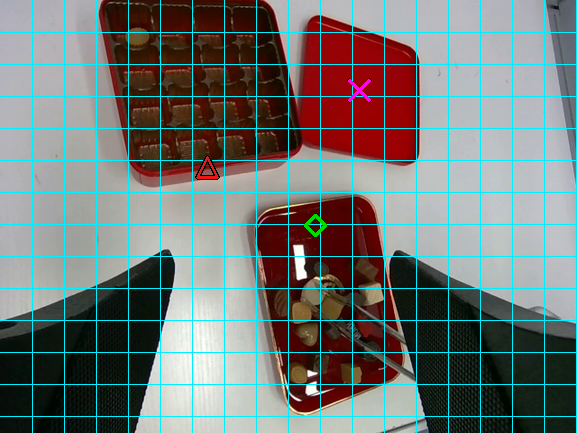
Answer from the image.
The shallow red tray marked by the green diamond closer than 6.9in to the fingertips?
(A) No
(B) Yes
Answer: A
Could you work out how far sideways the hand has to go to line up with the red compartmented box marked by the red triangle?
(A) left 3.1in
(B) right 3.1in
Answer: A
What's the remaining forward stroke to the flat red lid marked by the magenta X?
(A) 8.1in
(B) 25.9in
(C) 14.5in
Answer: C
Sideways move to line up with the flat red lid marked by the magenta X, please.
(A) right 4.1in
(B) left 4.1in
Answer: A
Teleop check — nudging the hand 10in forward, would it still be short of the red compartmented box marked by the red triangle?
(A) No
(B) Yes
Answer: A
